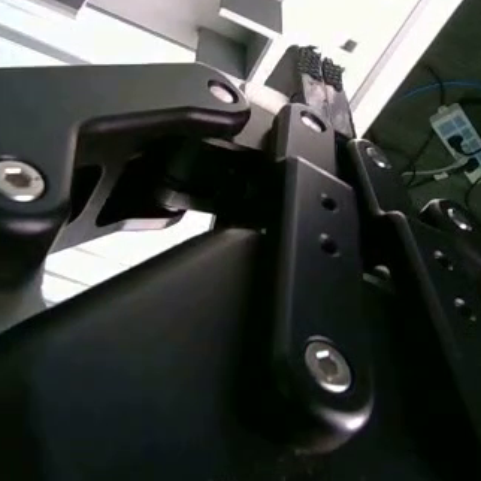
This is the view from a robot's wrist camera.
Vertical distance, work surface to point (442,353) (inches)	10.0
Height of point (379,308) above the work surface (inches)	9.6
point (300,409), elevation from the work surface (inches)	10.6
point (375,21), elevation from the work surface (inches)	0.0
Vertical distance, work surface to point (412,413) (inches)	10.3
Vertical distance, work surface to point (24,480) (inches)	11.0
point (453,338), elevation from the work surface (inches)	9.9
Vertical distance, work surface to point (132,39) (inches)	0.0
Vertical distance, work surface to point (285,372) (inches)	10.5
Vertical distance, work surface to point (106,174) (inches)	8.9
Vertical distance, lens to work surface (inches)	11.7
